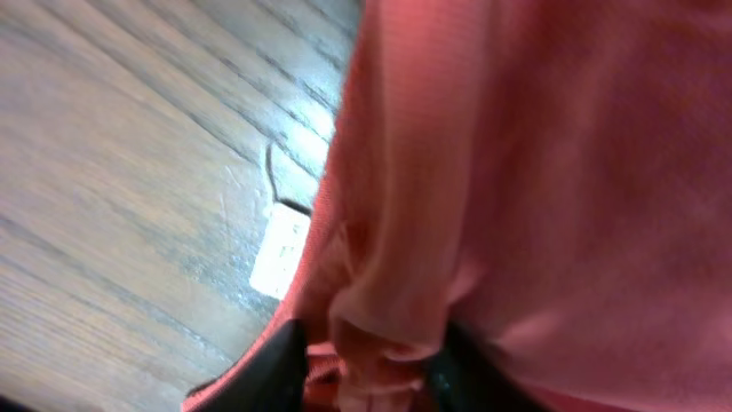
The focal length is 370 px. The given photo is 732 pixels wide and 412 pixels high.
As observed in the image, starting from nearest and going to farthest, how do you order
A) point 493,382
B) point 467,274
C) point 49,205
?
1. point 493,382
2. point 467,274
3. point 49,205

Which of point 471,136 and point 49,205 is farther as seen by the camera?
point 49,205

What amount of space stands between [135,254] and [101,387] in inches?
3.61

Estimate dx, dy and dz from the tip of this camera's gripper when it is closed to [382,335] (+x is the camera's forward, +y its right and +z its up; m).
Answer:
(-0.015, 0.004, 0.006)

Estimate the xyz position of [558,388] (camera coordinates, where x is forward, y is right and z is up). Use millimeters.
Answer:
(98, 51, -49)

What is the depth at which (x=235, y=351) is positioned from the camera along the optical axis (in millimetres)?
126

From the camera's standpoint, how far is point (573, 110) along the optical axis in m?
0.07

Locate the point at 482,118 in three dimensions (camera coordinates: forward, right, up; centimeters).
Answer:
(6.8, 2.1, 1.6)

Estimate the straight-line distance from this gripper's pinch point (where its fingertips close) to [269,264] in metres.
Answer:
0.03

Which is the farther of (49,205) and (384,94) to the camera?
(49,205)

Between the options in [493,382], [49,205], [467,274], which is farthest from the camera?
[49,205]

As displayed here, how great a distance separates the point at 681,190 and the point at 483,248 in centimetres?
3.7

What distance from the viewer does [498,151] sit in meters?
0.07

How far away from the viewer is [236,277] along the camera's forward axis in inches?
4.20

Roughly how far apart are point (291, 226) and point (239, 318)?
4.3 centimetres

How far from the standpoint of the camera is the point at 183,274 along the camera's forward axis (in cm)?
11.0

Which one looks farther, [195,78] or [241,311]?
[241,311]

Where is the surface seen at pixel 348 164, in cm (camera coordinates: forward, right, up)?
(7.7, -0.4, 0.9)

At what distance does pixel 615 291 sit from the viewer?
7.9cm

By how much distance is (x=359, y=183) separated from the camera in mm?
77

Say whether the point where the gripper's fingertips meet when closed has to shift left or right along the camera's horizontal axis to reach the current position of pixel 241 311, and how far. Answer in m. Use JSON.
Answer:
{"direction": "left", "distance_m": 0.038}

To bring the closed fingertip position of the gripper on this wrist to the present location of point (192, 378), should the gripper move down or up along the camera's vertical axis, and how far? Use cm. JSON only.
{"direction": "down", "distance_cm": 3.1}

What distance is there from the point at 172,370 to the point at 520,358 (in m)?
0.12

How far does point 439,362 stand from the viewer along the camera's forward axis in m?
0.08

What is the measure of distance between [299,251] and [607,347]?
0.08 meters

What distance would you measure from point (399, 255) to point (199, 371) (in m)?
0.10

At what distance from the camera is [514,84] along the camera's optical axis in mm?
65
